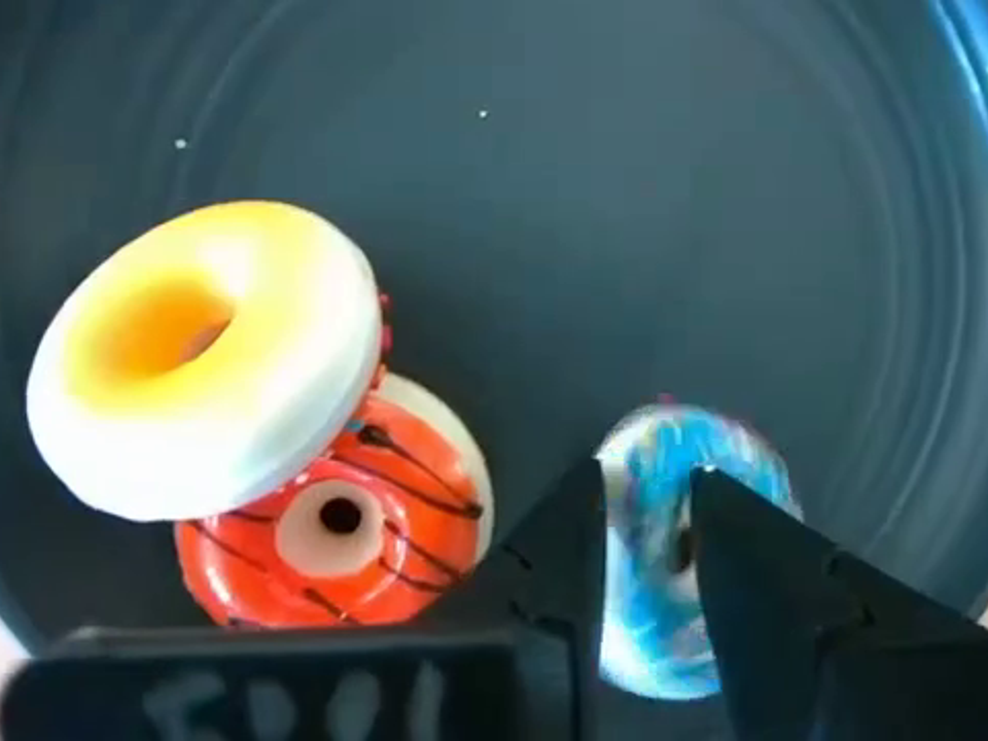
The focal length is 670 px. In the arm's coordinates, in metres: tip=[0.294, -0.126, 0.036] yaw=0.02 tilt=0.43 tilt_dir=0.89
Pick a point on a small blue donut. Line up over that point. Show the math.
Small blue donut: pixel (678, 540)
Spot straight below the gripper: (657, 493)
Offset right in the image ≈ 0.002 m
Offset up in the image ≈ -0.007 m
Image right, in the arm's axes = (cos(yaw), sin(yaw)) = (cos(0.02), sin(0.02)) = (1.000, 0.020)
Image up, in the arm's axes = (-sin(yaw), cos(yaw)) = (-0.020, 1.000)
Move = offset right * image right + offset up * image up = 0.002 * (1.000, 0.020) + (-0.007) * (-0.020, 1.000) = (0.002, -0.007) m
Target = tip + move = (0.294, -0.126) + (0.002, -0.007) = (0.296, -0.133) m
Distance to move = sqrt(0.002^2 + (-0.007)^2) = 0.007 m
Lined up to begin with (within 0.02 m)? 0.007 < 0.02, so yes
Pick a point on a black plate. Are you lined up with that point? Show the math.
Black plate: pixel (818, 248)
Spot straight below the gripper: (657, 493)
Offset right in the image ≈ 0.061 m
Offset up in the image ≈ 0.050 m
Image right, in the arm's axes = (cos(yaw), sin(yaw)) = (cos(0.02), sin(0.02)) = (1.000, 0.020)
Image up, in the arm's axes = (-sin(yaw), cos(yaw)) = (-0.020, 1.000)
Move = offset right * image right + offset up * image up = 0.061 * (1.000, 0.020) + 0.050 * (-0.020, 1.000) = (0.060, 0.051) m
Target = tip + move = (0.294, -0.126) + (0.060, 0.051) = (0.354, -0.075) m
Distance to move = sqrt(0.060^2 + 0.051^2) = 0.079 m
Lined up (within 0.02 m)? 0.079 >= 0.02, so no
